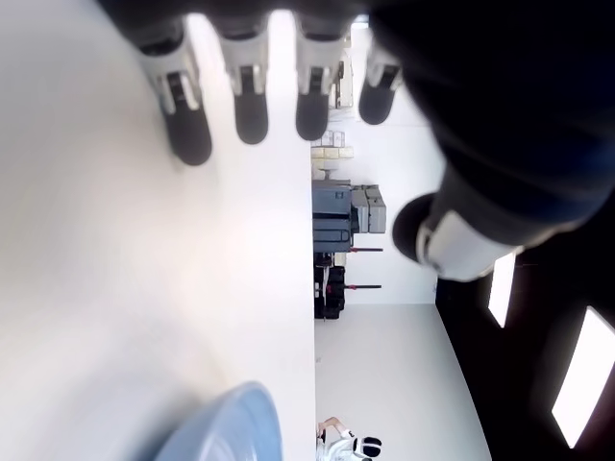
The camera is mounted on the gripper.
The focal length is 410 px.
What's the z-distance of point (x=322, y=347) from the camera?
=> About 3521mm
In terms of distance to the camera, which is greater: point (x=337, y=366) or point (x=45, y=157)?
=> Point (x=337, y=366)
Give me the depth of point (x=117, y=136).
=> About 87mm
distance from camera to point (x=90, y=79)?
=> About 73mm
